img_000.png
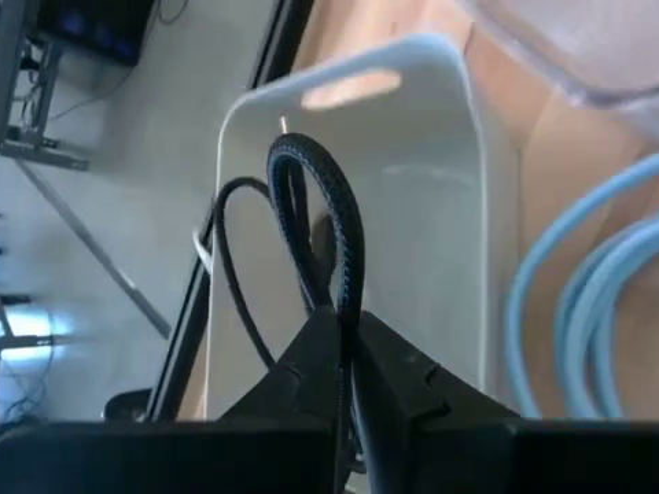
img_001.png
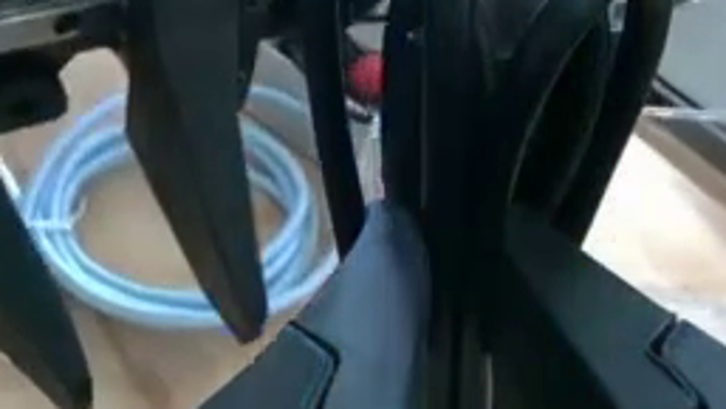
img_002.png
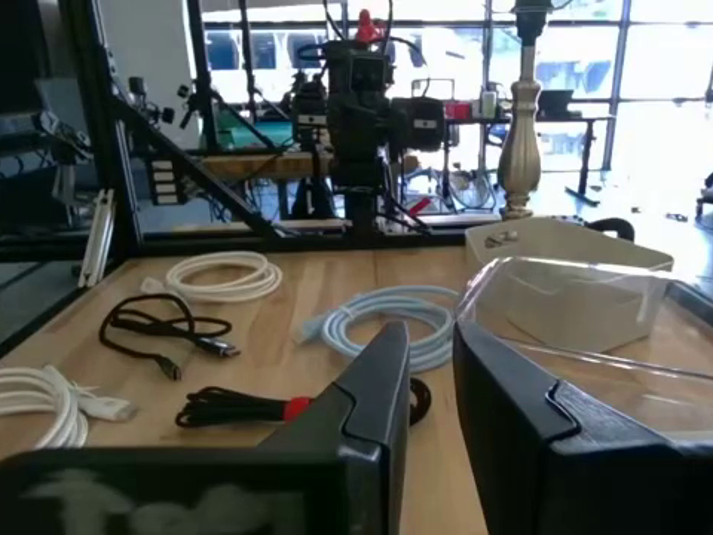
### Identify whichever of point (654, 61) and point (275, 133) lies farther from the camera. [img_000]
Comparing how far point (654, 61) and point (275, 133) are from the camera, the farther is point (275, 133).

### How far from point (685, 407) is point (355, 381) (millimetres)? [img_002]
From point (355, 381) to point (685, 407) it is 401 mm.

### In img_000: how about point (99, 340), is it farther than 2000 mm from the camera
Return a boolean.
True

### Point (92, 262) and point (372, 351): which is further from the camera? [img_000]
Between point (92, 262) and point (372, 351), the one lying at greater depth is point (92, 262).

